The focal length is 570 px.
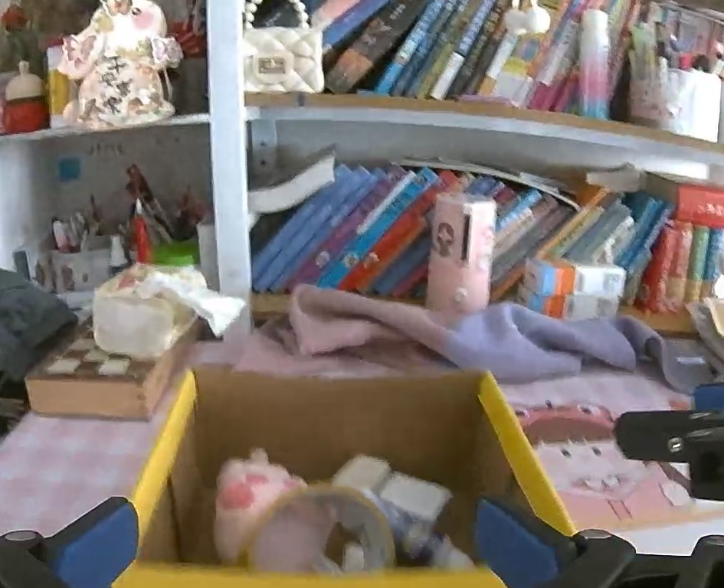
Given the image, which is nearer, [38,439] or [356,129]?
[38,439]

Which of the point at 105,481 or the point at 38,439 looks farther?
the point at 38,439

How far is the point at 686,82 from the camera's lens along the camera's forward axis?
25.34 inches

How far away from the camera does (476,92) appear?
743 mm

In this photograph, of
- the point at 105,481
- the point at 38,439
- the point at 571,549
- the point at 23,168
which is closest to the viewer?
the point at 571,549

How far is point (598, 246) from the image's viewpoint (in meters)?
0.803

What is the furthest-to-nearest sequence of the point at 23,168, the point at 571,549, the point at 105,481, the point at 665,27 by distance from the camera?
1. the point at 23,168
2. the point at 665,27
3. the point at 105,481
4. the point at 571,549

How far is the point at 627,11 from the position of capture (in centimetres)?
69.3

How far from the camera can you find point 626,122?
29.65 inches

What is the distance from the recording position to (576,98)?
2.384 ft

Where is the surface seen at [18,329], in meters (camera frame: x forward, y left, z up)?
(0.660, 0.452, -0.036)

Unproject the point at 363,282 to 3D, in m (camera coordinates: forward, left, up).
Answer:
(0.815, -0.002, 0.017)

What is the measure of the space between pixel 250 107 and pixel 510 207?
37.8 centimetres

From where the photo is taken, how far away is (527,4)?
65.2 cm

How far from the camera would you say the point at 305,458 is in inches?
17.40

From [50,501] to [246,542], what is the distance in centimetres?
21.1

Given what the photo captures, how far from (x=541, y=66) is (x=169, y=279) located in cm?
56.4

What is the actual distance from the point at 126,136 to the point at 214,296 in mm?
509

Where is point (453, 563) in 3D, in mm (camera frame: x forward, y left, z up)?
(348, -64, -178)

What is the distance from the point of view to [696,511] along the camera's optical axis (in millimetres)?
437

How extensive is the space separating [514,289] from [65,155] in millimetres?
820

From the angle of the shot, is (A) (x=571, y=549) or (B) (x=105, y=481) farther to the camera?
(B) (x=105, y=481)

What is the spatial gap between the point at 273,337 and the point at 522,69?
494 millimetres
